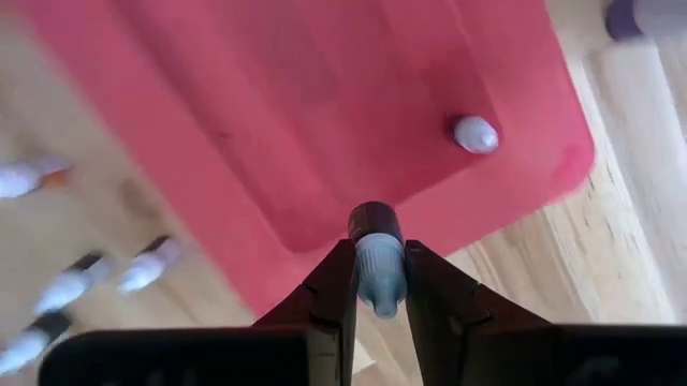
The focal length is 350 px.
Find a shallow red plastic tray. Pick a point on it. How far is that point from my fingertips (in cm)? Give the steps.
Where the fingertips would meet: pixel (381, 254), depth ≈ 10.9 cm
Shallow red plastic tray: pixel (277, 102), depth ≈ 21.0 cm
Forward = object depth − fingertip depth = 21.0 − 10.9 = 10.1 cm
Right of the fingertips ≈ -5.3 cm
Down from the fingertips ≈ -7.4 cm
Straight-line distance = √(forward² + right² + down²) = √(10.1² + (-5.3)² + (-7.4)²) = 13.6 cm
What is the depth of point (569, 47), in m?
0.208
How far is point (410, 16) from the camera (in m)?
0.199
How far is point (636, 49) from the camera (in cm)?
21.1
